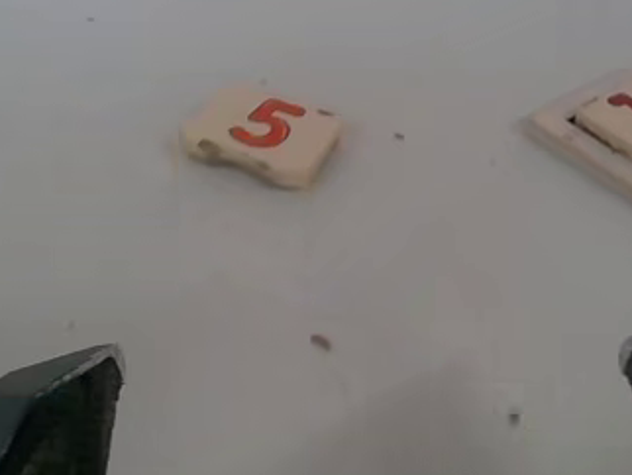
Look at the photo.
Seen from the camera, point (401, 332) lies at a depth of 15.5 cm.
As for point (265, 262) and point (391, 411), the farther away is point (265, 262).
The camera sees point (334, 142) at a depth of 19.7 cm.
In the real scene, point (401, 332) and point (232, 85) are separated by 8.9 cm, point to point.
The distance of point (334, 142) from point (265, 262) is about 4.4 cm.
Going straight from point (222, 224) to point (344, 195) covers 3.1 cm.
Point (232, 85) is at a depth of 20.9 cm.
